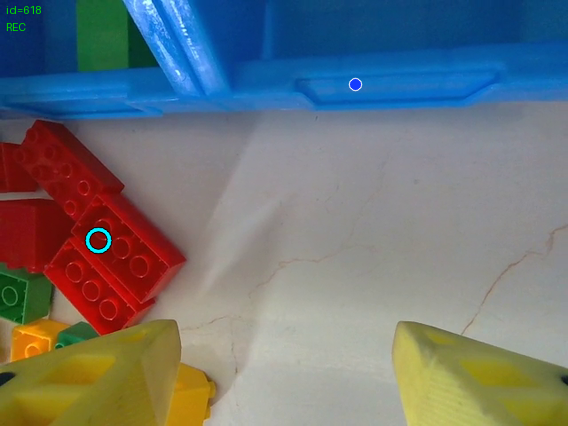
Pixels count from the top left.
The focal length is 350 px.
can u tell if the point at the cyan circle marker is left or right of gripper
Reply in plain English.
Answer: Confirmed: left.
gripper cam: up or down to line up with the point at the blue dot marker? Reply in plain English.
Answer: It has to go up to point at the point at the blue dot marker.
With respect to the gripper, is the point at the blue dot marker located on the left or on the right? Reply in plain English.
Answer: Hmm, right.
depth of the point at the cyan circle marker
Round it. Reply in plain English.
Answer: Looks like 21 centimeters.
